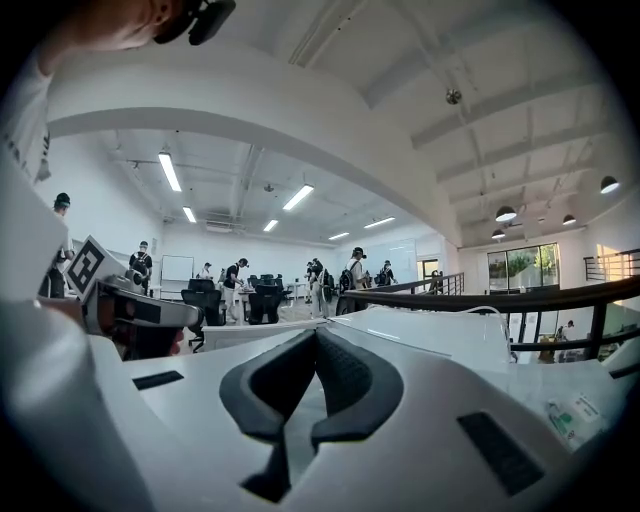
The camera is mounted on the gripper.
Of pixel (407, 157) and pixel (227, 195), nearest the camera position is pixel (407, 157).
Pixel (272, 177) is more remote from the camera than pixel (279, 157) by 2.3 ft.
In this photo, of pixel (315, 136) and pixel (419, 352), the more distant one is pixel (315, 136).
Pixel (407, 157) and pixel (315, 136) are 6.9 ft apart.
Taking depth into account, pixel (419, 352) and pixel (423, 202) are 9.7 ft apart.
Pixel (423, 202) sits 7.7 ft from the camera.
